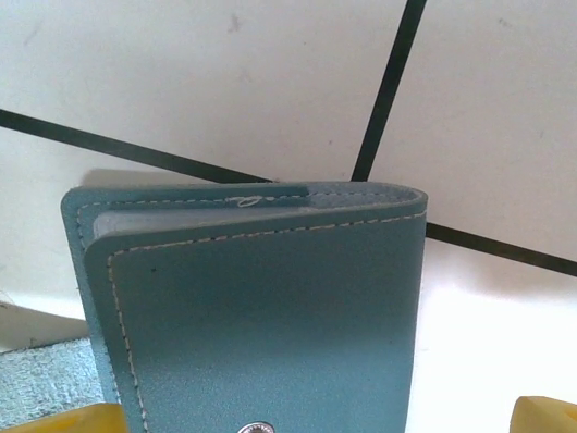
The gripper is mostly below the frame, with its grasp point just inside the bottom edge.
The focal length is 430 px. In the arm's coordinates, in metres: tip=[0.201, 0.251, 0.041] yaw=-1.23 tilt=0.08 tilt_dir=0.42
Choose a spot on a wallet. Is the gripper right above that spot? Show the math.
Wallet: at (252, 307)
Where the gripper would land: (318, 401)
Offset right in the picture ≈ -0.013 m
Offset up in the picture ≈ 0.026 m
Picture right, in the arm's axes = (cos(yaw), sin(yaw)) = (cos(-1.23), sin(-1.23)) = (0.334, -0.942)
Picture up, in the arm's axes = (-sin(yaw), cos(yaw)) = (0.942, 0.334)
Move = offset right × picture right + offset up × picture up = -0.013 × (0.334, -0.942) + 0.026 × (0.942, 0.334) = (0.020, 0.021) m
Target = tip + move = (0.201, 0.251) + (0.020, 0.021) = (0.221, 0.272) m
Distance to move = √(0.020² + 0.021²) = 0.029 m
Lined up (within 0.02 m)? 0.029 ≥ 0.02, so no
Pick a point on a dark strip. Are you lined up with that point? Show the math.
Dark strip: at (404, 49)
Where the gripper would land: (318, 401)
Offset right in the picture ≈ 0.020 m
Offset up in the picture ≈ 0.075 m
Picture right, in the arm's axes = (cos(yaw), sin(yaw)) = (cos(-1.23), sin(-1.23)) = (0.334, -0.942)
Picture up, in the arm's axes = (-sin(yaw), cos(yaw)) = (0.942, 0.334)
Move = offset right × picture right + offset up × picture up = 0.020 × (0.334, -0.942) + 0.075 × (0.942, 0.334) = (0.077, 0.006) m
Target = tip + move = (0.201, 0.251) + (0.077, 0.006) = (0.278, 0.257) m
Distance to move = √(0.077² + 0.006²) = 0.077 m
Lined up (within 0.02 m)? 0.077 ≥ 0.02, so no
